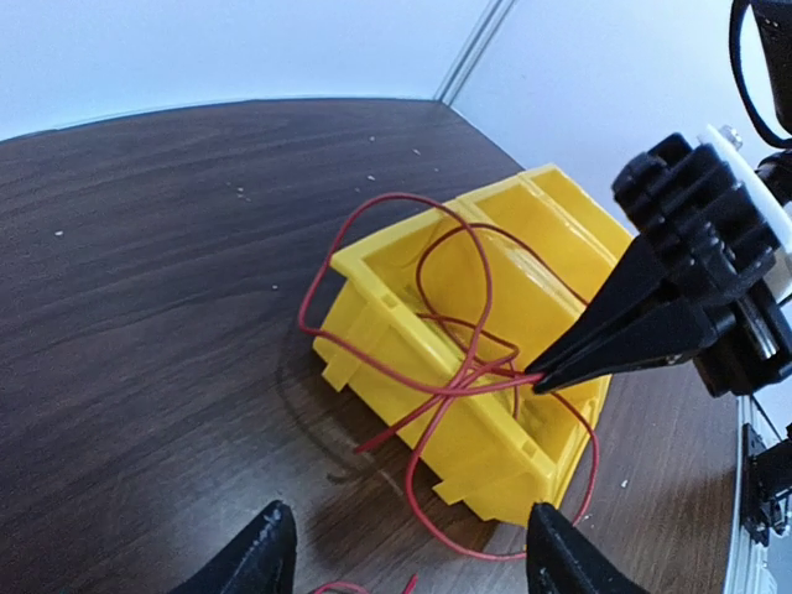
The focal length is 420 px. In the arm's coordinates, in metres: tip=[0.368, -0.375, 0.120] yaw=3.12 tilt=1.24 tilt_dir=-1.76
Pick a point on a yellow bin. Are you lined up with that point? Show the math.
Yellow bin: pixel (496, 463)
Going straight down, the gripper lands at: (310, 571)
Error right in the picture ≈ 0.067 m
Error up in the picture ≈ 0.047 m
Picture right, in the arm's axes = (cos(yaw), sin(yaw)) = (cos(3.12), sin(3.12)) = (-1.000, 0.022)
Picture up, in the arm's axes = (-sin(yaw), cos(yaw)) = (-0.022, -1.000)
Move = error right × picture right + error up × picture up = 0.067 × (-1.000, 0.022) + 0.047 × (-0.022, -1.000) = (-0.068, -0.046) m
New position = tip + move = (0.368, -0.375) + (-0.068, -0.046) = (0.300, -0.421) m
Length of the move = √((-0.068)² + (-0.046)²) = 0.082 m
Lined up (within 0.02 m)? 0.082 ≥ 0.02, so no
